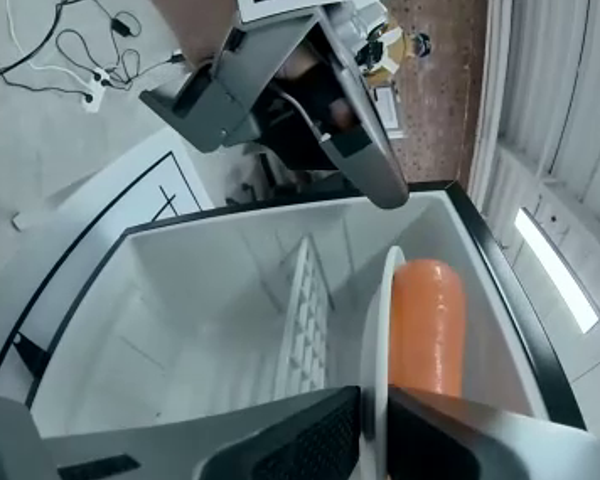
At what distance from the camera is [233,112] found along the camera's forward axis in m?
0.15

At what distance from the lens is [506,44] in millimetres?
1458

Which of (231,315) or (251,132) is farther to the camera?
(231,315)

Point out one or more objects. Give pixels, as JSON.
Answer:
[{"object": "food", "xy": [425, 332]}, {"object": "white wire shelf", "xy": [305, 315]}]

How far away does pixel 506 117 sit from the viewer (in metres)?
2.12

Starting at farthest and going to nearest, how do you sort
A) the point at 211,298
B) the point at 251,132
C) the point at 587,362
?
1. the point at 587,362
2. the point at 211,298
3. the point at 251,132

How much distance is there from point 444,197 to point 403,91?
266.9cm

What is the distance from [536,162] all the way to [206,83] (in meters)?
2.85

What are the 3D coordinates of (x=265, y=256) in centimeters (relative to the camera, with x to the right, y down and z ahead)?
(-4.2, 2.0, 31.2)

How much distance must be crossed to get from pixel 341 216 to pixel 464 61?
2.87m

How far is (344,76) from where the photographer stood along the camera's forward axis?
12.8 cm

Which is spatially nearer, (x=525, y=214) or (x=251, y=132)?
(x=251, y=132)

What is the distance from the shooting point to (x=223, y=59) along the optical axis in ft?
0.43

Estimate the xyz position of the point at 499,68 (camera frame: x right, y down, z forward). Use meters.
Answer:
(1.655, -1.618, 1.603)

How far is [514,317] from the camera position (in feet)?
0.40

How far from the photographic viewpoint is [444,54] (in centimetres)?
194.8

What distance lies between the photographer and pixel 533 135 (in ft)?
5.66

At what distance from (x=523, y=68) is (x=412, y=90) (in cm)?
117.7
